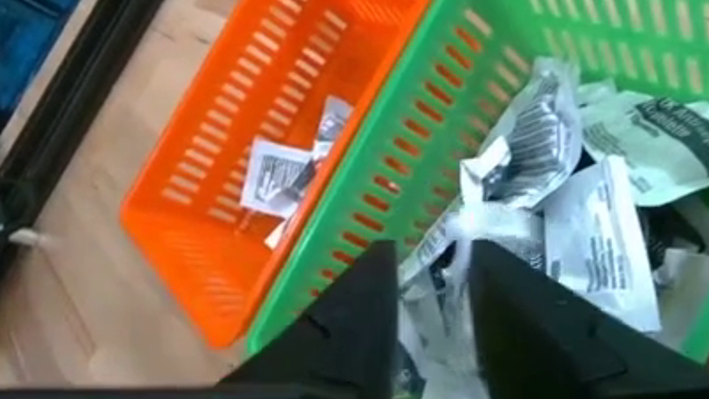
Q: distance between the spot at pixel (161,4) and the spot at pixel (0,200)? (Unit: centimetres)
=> 20.1
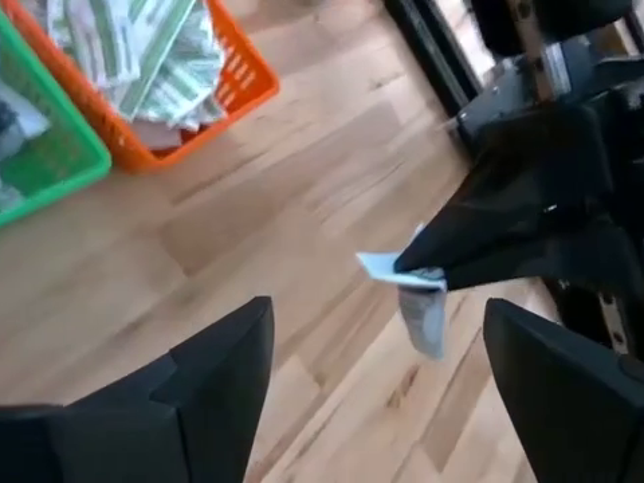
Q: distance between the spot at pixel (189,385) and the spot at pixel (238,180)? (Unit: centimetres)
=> 27.2
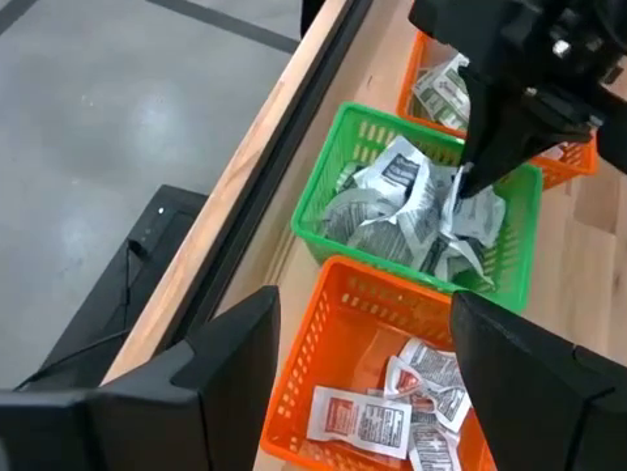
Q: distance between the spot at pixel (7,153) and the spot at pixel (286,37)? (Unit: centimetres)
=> 96.4
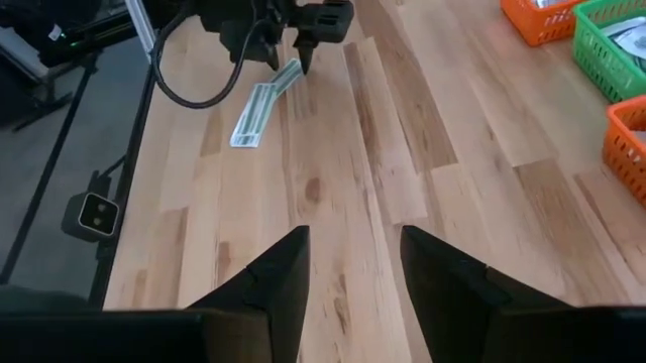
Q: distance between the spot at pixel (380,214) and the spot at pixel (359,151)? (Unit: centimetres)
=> 8.0
